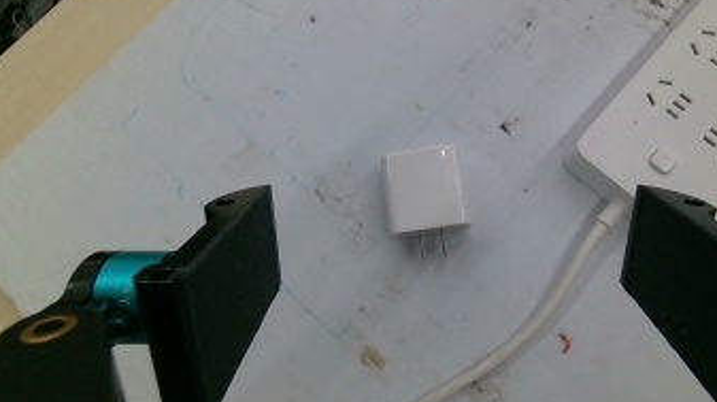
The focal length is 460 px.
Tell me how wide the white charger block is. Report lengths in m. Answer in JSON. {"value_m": 0.044}
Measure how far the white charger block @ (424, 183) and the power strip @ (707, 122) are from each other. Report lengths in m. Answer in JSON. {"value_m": 0.164}
